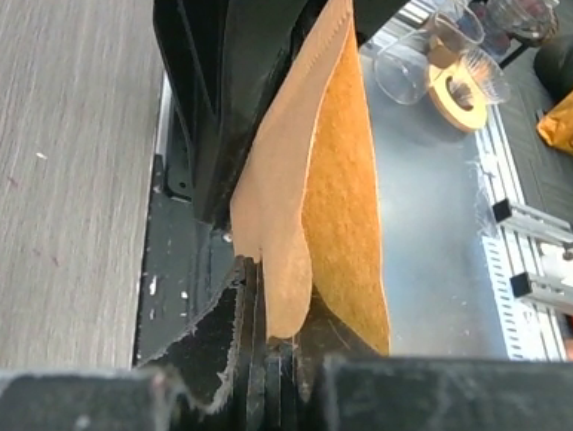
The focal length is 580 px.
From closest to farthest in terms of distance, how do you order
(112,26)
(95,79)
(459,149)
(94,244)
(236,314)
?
(236,314), (94,244), (95,79), (112,26), (459,149)

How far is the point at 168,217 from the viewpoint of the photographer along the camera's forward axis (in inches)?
20.67

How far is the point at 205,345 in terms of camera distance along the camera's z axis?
0.287 feet

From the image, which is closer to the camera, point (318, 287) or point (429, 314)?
point (318, 287)

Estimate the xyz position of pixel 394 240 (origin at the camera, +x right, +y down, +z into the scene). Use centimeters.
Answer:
(12.6, 2.8, 68.8)

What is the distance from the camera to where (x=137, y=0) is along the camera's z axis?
2.040 ft

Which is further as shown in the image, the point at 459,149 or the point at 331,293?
the point at 459,149

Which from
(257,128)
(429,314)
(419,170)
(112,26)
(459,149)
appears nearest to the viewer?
(257,128)

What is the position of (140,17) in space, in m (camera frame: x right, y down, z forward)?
(-0.156, -0.212, 0.615)

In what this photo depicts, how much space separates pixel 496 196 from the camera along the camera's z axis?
85.8cm

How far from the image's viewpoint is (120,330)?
456 mm

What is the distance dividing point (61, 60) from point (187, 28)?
1.331 ft

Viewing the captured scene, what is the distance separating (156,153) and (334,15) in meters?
0.434

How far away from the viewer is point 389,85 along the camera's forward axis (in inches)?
32.08

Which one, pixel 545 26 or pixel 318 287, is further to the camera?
pixel 545 26

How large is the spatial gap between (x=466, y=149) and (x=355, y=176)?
2.606 ft

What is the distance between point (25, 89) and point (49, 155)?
6.6 cm

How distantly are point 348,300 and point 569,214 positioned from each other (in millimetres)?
2955

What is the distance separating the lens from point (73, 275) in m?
0.453

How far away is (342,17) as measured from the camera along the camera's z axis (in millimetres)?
133

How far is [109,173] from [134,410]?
1.651 feet

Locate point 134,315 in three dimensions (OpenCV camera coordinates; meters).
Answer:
(-0.122, 0.080, 0.468)

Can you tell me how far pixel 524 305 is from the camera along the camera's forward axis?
2.544ft
